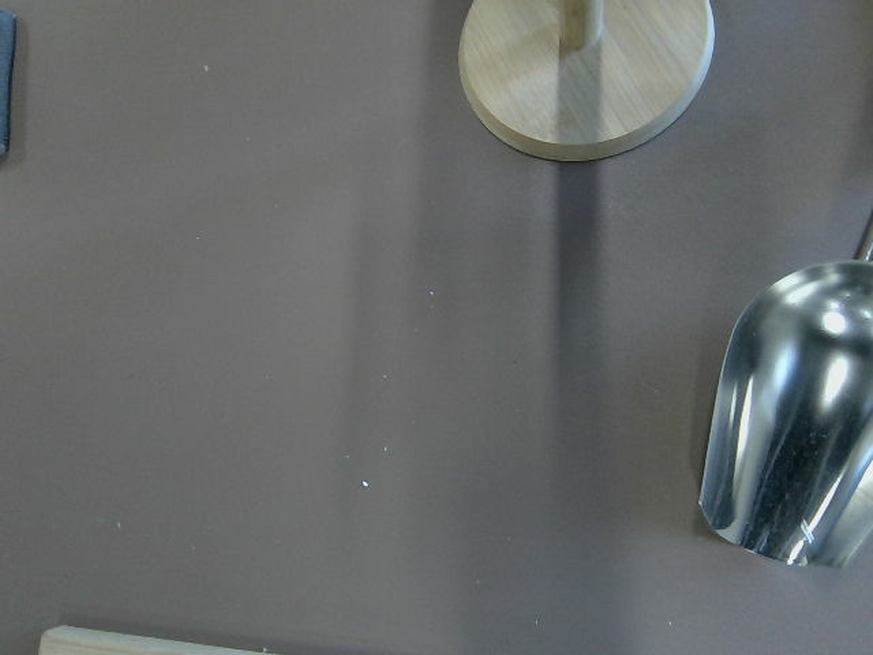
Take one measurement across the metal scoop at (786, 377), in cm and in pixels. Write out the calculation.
Actual size ≈ 13.5 cm
Edge pixels: (786, 277), (786, 562)
Size in pixels = 562 − 277 = 285 px
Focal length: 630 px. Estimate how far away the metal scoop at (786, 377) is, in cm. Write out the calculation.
Depth = focal length × actual size ÷ size in pixels = 630 × 13.5 ÷ 285 = 29.8 cm
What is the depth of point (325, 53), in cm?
43.1
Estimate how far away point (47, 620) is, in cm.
40.0
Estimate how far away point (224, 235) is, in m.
0.42
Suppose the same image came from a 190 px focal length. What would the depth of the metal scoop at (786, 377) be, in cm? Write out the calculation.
Depth = focal length × actual size ÷ size in pixels = 190 × 13.5 ÷ 285 = 9.0 cm
